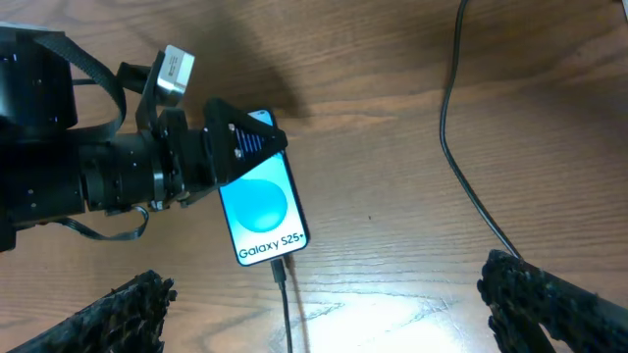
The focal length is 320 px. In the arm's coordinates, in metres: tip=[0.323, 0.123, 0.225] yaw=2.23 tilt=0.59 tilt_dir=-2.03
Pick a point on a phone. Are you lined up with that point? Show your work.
Phone: pixel (267, 226)
Spot straight below the gripper: (377, 233)
Offset right in the image ≈ -0.108 m
Offset up in the image ≈ 0.006 m
Image right, in the arm's axes = (cos(yaw), sin(yaw)) = (cos(2.23), sin(2.23)) = (-0.612, 0.790)
Image up, in the arm's axes = (-sin(yaw), cos(yaw)) = (-0.790, -0.612)
Move = offset right · image right + offset up · image up = -0.108 · (-0.612, 0.790) + 0.006 · (-0.790, -0.612) = (0.061, -0.089) m
Target = tip + move = (0.323, 0.123) + (0.061, -0.089) = (0.384, 0.034) m
Length of the move = √(0.061² + (-0.089)²) = 0.108 m
Lined up (within 0.02 m)? 0.108 ≥ 0.02, so no
